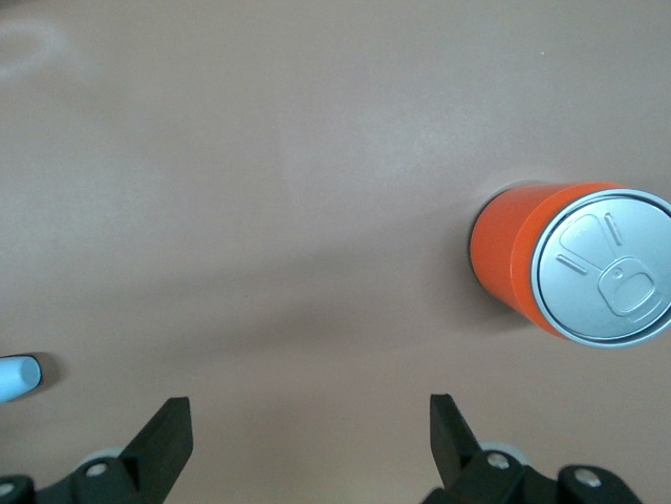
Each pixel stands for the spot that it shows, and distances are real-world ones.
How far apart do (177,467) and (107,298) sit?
0.594 meters

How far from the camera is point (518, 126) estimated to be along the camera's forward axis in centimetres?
58.3

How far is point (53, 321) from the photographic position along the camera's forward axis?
66.5 centimetres

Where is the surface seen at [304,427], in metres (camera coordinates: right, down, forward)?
(-0.056, 0.290, 0.674)

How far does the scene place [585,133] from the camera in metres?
0.578

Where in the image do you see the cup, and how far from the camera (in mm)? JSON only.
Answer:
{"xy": [17, 377], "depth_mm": 624}

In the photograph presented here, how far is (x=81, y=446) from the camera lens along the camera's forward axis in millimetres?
700

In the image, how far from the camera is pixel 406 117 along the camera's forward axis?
0.589 m

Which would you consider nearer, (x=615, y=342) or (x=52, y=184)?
(x=615, y=342)

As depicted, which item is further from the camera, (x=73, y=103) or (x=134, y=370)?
(x=134, y=370)

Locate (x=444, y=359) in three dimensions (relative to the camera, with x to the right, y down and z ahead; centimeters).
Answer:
(16.8, 16.8, 64.2)

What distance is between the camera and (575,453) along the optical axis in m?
0.656

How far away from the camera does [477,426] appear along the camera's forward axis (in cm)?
65.7

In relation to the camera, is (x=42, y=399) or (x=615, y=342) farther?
(x=42, y=399)

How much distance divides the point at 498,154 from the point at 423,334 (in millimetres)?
293

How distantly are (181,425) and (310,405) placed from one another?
0.559m

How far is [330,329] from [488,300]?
24.8 centimetres

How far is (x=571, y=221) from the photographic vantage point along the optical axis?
0.409m
